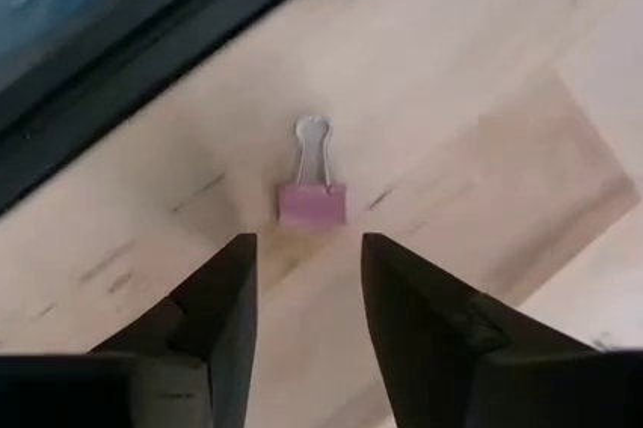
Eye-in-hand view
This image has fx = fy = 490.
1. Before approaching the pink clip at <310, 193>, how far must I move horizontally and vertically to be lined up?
left 0.0 in / up 0.4 in
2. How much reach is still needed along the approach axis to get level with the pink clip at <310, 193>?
0.3 in
